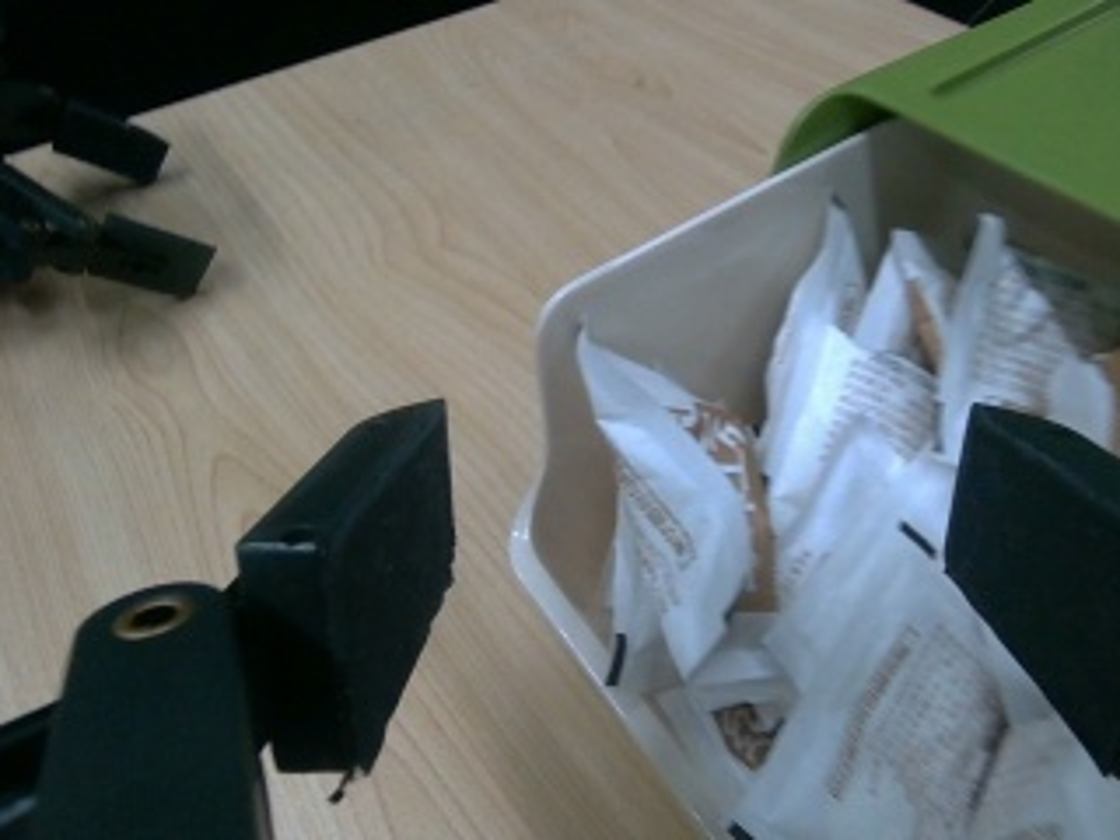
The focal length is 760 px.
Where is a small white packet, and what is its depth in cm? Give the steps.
Pixel: (684, 544)
Edges: (655, 373), (694, 665)
Apparent size = √((694 − 655)² + (665 − 373)²) = 295 px
True size ≈ 5.7 cm
Distance = focal length × true size / apparent size = 760 × 5.7 / 295 = 14.7 cm
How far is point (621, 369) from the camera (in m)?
0.151
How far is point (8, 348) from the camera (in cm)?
28.7
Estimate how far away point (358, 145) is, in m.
0.377
